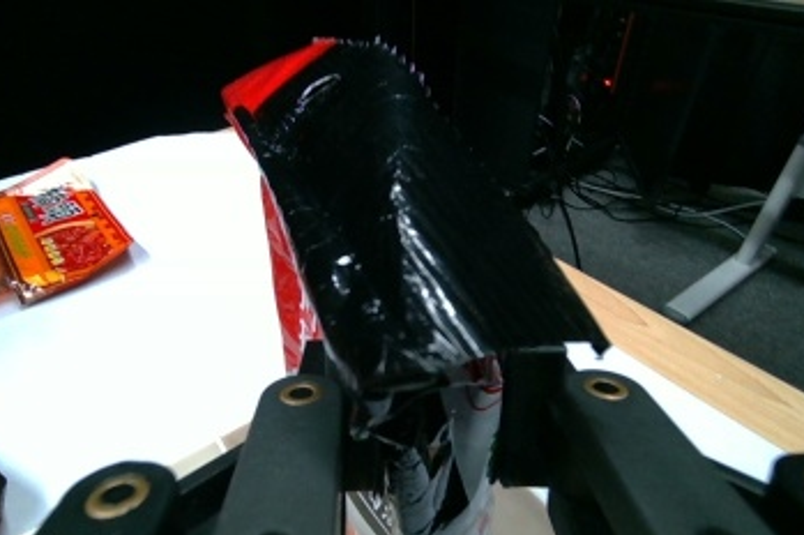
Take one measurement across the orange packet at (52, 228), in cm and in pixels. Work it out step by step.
Actual size: about 9.4 cm
Endpoints: (4, 253), (105, 203)
Size in pixels = sqrt((105 - 4)^2 + (253 - 203)^2) = 113 px
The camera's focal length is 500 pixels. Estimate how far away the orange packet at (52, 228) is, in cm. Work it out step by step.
Distance = focal length * actual size / size in pixels = 500 * 9.4 / 113 = 41.6 cm
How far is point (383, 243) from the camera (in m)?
0.07
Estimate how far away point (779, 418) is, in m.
0.29
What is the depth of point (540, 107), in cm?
152.4
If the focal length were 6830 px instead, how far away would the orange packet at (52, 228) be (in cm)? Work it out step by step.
Distance = focal length * actual size / size in pixels = 6830 * 9.4 / 113 = 568.2 cm
